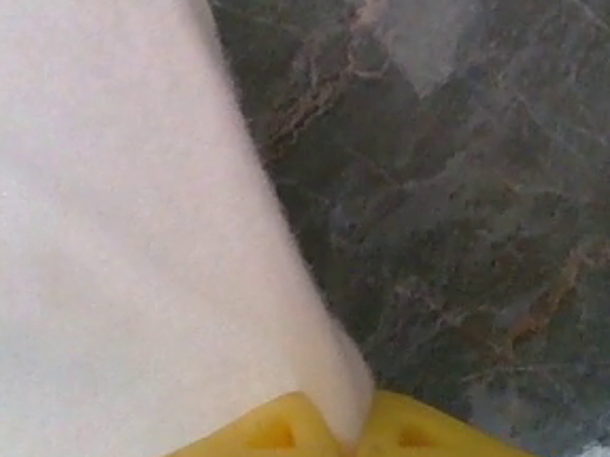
Prompt: Tell me how far into the scene the point at (464, 139) sits, measured from the camera. Tell me briefly.
Response: About 119 mm.

Prompt: Tell me how far into the scene the point at (483, 343) sits, measured from the camera. Tell me briefly.
Response: About 126 mm.

Prompt: Tell me how far into the scene the point at (190, 251) sits, measured from the camera. Tell me briefly.
Response: About 132 mm.

Prompt: Tell me how far into the scene the point at (485, 215) sits, measured from the camera. Tell me briefly.
Response: About 121 mm.

Prompt: Tell me how far into the scene the point at (608, 358) sits, measured from the camera. Tell me briefly.
Response: About 121 mm.

Prompt: Tell me how far into the scene the point at (251, 341) sits, measured from the camera. Tell me briefly.
Response: About 131 mm.

